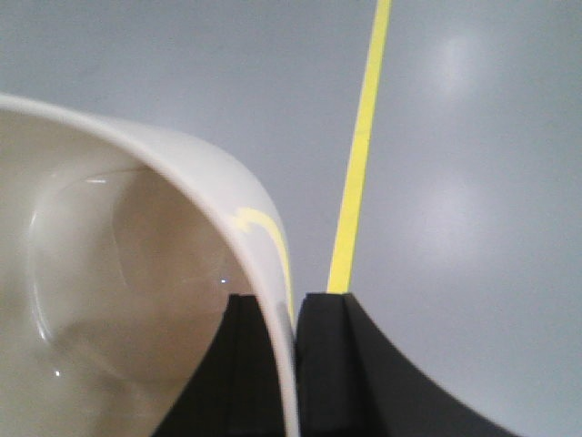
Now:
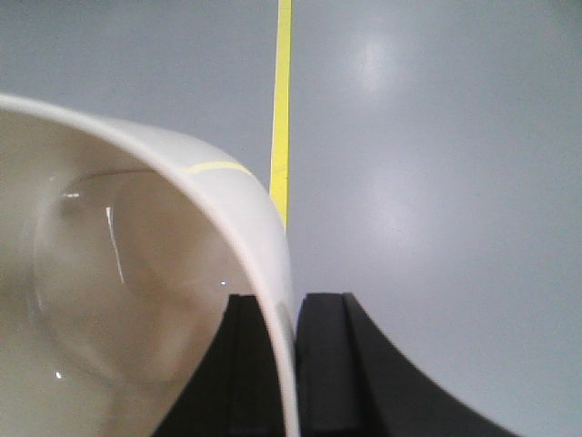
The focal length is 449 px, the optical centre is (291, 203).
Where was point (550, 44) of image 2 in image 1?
out of view
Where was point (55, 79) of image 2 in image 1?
[164, 33]
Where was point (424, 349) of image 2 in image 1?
[470, 306]
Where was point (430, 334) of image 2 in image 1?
[479, 295]
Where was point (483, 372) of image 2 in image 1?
[525, 336]
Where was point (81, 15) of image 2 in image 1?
out of view
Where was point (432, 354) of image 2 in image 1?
[478, 312]
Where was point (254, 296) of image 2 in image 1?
on the gripper
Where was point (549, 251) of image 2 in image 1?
out of view
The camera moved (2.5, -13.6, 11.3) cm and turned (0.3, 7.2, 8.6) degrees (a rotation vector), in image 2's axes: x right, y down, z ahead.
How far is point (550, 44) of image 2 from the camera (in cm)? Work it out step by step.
Match in image 1: out of view, so can't triangulate
Depth by eye ≈ 175.4 cm
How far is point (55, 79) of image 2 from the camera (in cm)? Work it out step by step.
Match in image 1: (164, 33)
Lens distortion: small
Corrected for the turn = (164, 33) rotated by (-0.3, -7.2, -8.6) degrees = (75, 54)
Disparity in y = 54 - 79 = -25 px
Pixels from centre = 54 - 203 = -149 px
Depth = (focal length · move down - pixels from centre · move ahead) / disparity = (449 · (-13.6) - (-149) · 11.3) / (-25) = (-6106.4 - (-1683.7)) / (-25) = -4422.7 / (-25) = 176.9 cm
